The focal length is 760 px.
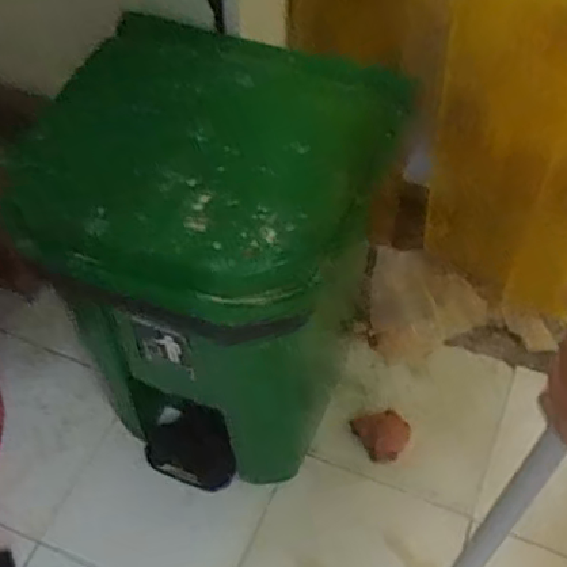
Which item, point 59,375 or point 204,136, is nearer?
point 204,136

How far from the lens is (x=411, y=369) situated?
133.7 cm

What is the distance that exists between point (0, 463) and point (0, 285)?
1.327ft

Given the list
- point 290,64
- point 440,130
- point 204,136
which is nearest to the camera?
point 204,136

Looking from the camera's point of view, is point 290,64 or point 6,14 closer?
point 290,64

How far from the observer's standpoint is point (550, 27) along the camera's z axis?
1.034 meters

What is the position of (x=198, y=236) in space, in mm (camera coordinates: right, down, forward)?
(-85, -47, 762)

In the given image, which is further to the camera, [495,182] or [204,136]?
[495,182]

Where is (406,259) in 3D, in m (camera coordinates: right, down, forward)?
(0.229, -0.044, 1.425)

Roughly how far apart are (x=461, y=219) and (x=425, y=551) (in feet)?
1.719

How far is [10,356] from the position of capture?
1.373 meters

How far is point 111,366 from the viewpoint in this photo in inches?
50.13

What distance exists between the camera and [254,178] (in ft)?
2.668

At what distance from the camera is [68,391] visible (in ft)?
4.352

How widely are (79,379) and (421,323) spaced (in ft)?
2.026

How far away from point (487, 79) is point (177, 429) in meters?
0.744

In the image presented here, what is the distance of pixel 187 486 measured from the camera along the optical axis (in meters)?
1.242

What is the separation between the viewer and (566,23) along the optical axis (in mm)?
1025

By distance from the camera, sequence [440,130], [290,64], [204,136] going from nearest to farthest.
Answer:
[204,136] < [290,64] < [440,130]

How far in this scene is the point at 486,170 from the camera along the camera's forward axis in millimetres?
1170

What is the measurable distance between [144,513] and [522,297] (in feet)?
2.449

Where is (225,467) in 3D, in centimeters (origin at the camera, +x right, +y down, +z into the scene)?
(-9.4, 30.1, 124.2)

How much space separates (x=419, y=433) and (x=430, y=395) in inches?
2.91
